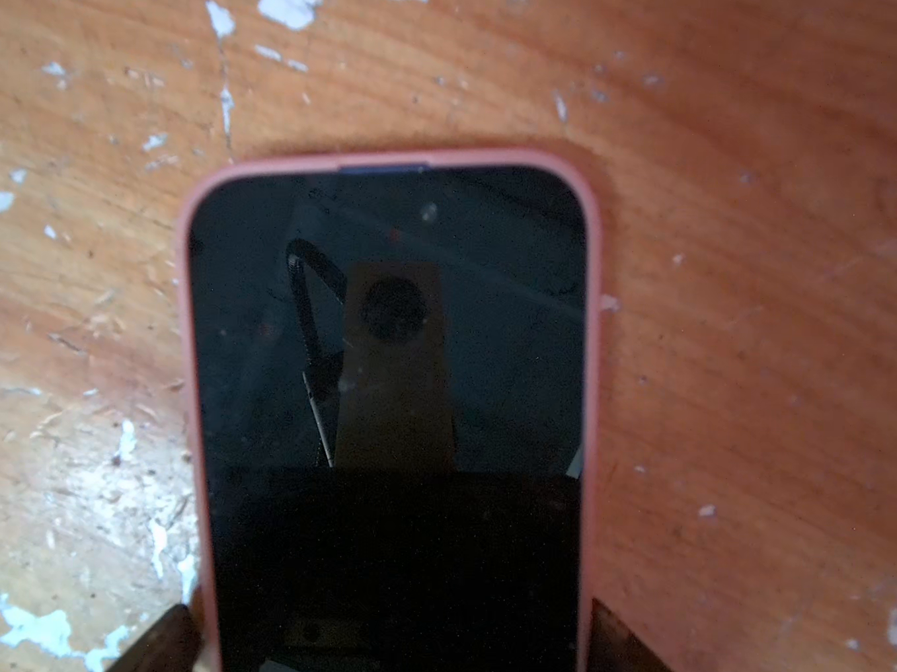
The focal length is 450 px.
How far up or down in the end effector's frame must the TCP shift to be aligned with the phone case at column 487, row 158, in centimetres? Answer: The gripper should go 8.3 cm up.
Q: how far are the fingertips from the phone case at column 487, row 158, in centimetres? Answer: That's about 9.1 cm.
